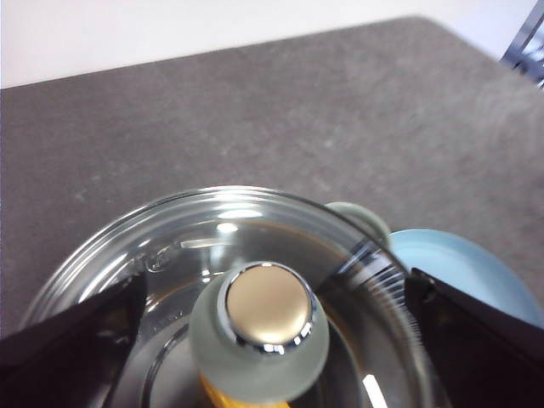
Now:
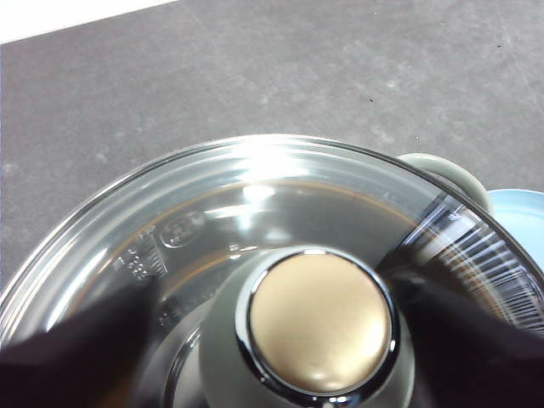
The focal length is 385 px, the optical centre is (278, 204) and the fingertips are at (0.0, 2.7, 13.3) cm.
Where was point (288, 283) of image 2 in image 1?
[251, 282]
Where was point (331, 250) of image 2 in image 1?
[278, 264]
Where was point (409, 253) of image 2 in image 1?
[342, 280]
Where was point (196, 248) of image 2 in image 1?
[173, 272]
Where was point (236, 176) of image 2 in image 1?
[208, 216]
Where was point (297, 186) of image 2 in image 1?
[254, 225]
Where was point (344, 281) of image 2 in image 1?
[284, 283]
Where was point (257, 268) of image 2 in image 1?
[231, 273]
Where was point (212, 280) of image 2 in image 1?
[184, 301]
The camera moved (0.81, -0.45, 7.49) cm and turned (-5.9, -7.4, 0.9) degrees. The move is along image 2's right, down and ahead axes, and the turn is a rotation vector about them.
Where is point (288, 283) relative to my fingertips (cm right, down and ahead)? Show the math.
Same point in image 1: (251, 282)
Lens distortion: small
Without the rotation = (251, 282) rotated by (5.9, 7.4, -0.9) degrees = (302, 241)
Shift in y = 241 − 283 = -42 px
Pixels from centre = 241 − 204 = 37 px
Depth = (focal length × move down − pixels from centre × move ahead) / shift = (385 × (-0.45) − 37 × 7.49) / (-42) = (-173.25 − 277.13) / (-42) = -450.38 / (-42) = 10.7 cm
Right of the camera = (x − centre x) × depth / focal length = (288 − 278) × 10.7 / 385 = 0.3 cm
Down from the camera = (y − centre y) × depth / focal length = (283 − 204) × 10.7 / 385 = 2.2 cm
From the fingertips = (right, down, depth) − fingertips = (0.3, 2.2, 10.7) − (0.0, 2.7, 13.3) = (0.3, -0.5, -2.6) cm
Between the fingers? maybe
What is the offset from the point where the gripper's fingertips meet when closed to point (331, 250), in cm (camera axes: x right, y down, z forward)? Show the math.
Same point in image 1: (278, 264)
Lens distortion: small
Without the rotation = (278, 264) rotated by (5.9, 7.4, -0.9) degrees = (328, 224)
Shift in y = 224 − 250 = -26 px
Pixels from centre = 224 − 204 = 20 px
Depth = (focal length × move down − pixels from centre × move ahead) / shift = (385 × (-0.45) − 20 × 7.49) / (-26) = (-173.25 − 149.8) / (-26) = -323.05 / (-26) = 12.4 cm
Right of the camera = (x − centre x) × depth / focal length = (331 − 278) × 12.4 / 385 = 1.7 cm
Down from the camera = (y − centre y) × depth / focal length = (250 − 204) × 12.4 / 385 = 1.5 cm
From the fingertips = (right, down, depth) − fingertips = (1.7, 1.5, 12.4) − (0.0, 2.7, 13.3) = (1.7, -1.2, -0.9) cm
Between the fingers? maybe
